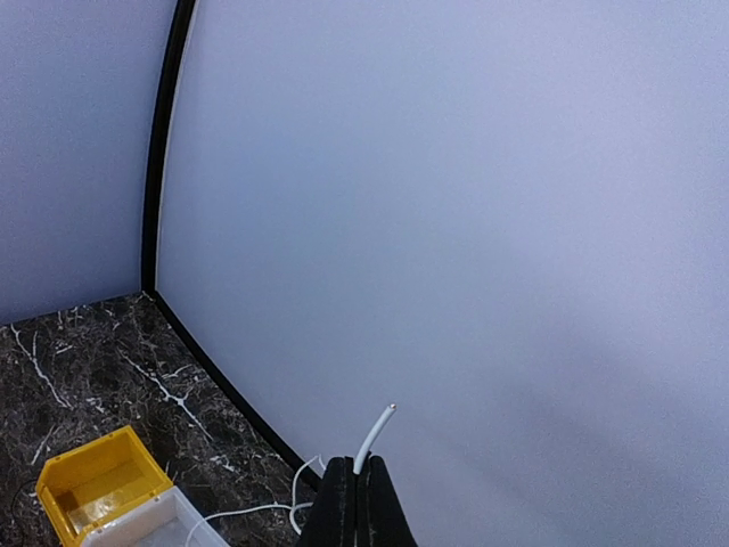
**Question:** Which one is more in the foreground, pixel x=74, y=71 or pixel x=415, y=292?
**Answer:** That would be pixel x=415, y=292.

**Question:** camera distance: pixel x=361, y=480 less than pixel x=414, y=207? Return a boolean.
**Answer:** True

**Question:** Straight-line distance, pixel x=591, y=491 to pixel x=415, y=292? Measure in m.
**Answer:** My estimate is 0.304 m.

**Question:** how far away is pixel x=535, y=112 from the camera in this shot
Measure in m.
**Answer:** I'd say 0.306 m.

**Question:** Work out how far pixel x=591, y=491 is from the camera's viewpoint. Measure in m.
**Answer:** Depth: 0.321 m.

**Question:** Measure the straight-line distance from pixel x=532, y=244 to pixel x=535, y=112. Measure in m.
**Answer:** It comes to 0.122 m.

